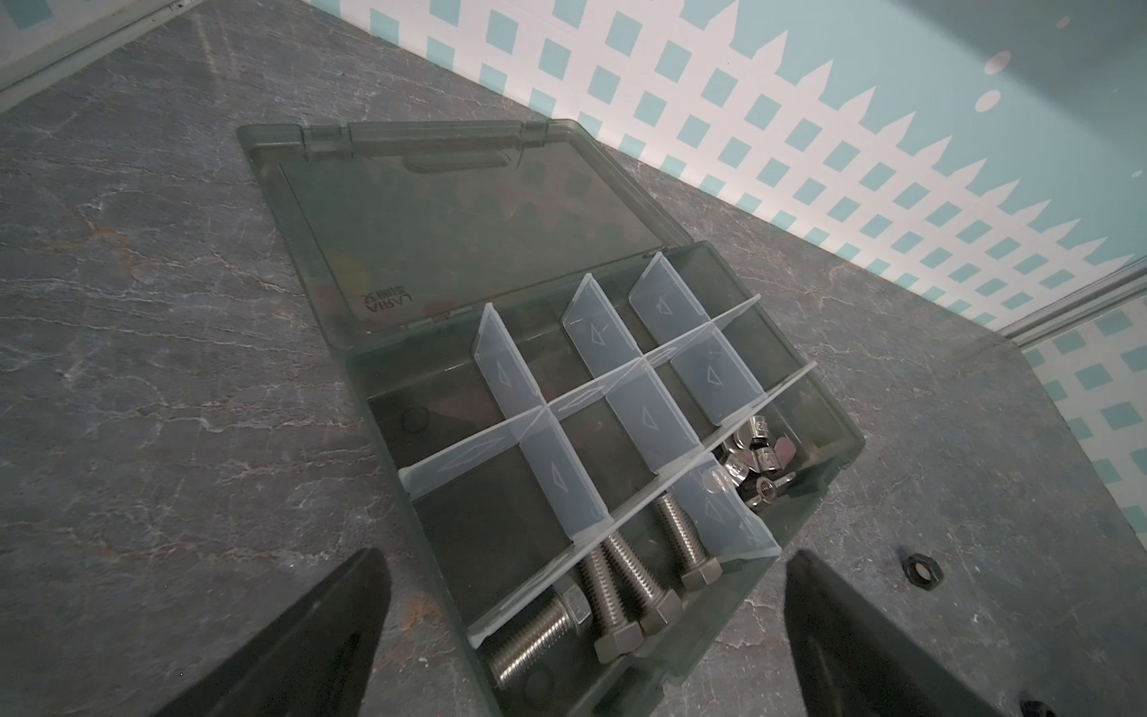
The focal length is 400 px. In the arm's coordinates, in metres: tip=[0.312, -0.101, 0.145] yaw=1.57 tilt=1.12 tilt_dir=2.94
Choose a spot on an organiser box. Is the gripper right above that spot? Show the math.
Organiser box: at (827, 459)
Going straight down, the gripper lands at: (499, 605)
Offset right in the image ≈ 0.243 m
Offset up in the image ≈ 0.093 m
Image right, in the arm's axes = (cos(yaw), sin(yaw)) = (cos(1.57), sin(1.57)) = (0.001, 1.000)
Image up, in the arm's axes = (-sin(yaw), cos(yaw)) = (-1.000, 0.001)
Move = offset right × image right + offset up × image up = 0.243 × (0.001, 1.000) + 0.093 × (-1.000, 0.001) = (-0.093, 0.243) m
Target = tip + move = (0.312, -0.101) + (-0.093, 0.243) = (0.219, 0.142) m
Length of the move = √((-0.093)² + 0.243²) = 0.260 m
Lined up (within 0.02 m)? 0.260 ≥ 0.02, so no
